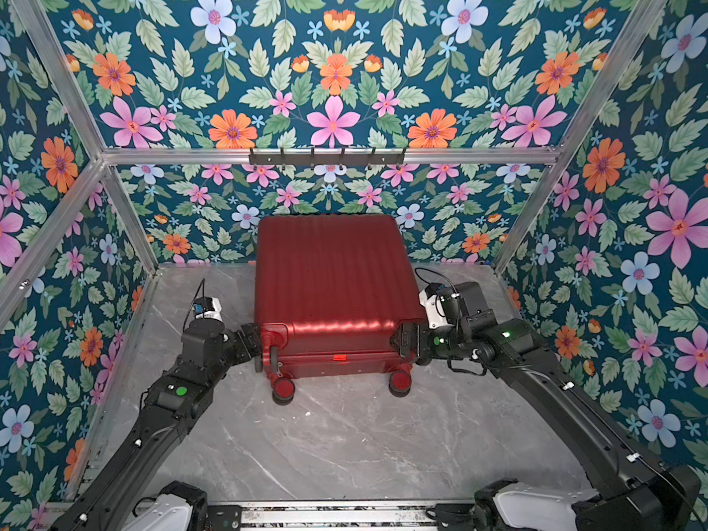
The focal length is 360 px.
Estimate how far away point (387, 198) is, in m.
1.072
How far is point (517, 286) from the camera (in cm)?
116.3
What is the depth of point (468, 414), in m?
0.904
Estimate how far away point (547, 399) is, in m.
0.473
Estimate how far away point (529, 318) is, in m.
1.116
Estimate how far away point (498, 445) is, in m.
0.857
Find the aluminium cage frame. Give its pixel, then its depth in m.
(550, 154), 0.927 m
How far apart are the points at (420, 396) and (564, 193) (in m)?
0.657
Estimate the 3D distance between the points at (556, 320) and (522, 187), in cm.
38.7
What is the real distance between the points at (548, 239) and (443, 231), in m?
0.283
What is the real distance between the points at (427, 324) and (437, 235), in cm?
58.0
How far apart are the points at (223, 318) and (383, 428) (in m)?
0.542
